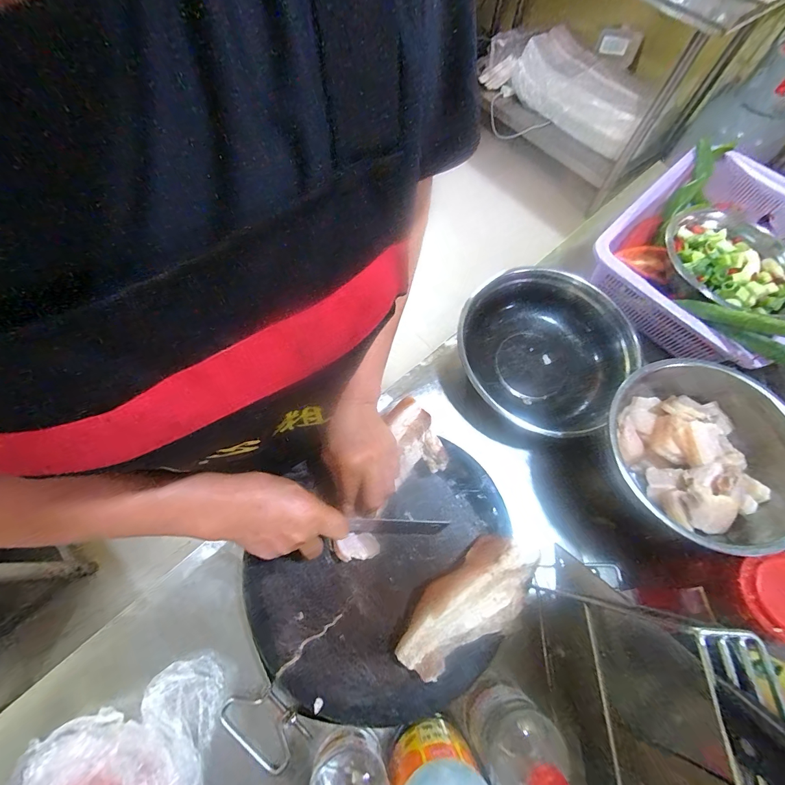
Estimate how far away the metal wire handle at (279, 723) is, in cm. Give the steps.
Edge pixels: (226, 699), (289, 763)
Actual span ≈ 9.7 cm
Span in the image = √((289 − 226)² + (763 − 699)²) = 90 px
Focal length ≈ 360 px
Depth = focal length × actual span ÷ span in the image = 360 × 9.7 ÷ 90 = 38.8 cm
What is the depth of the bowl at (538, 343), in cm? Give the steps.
Edge pixels: (459, 352), (642, 353)
Actual span ≈ 27.6 cm
Span in the image = √((642 − 459)² + (353 − 352)²) = 183 px
Depth = focal length × actual span ÷ span in the image = 360 × 27.6 ÷ 183 = 54.3 cm
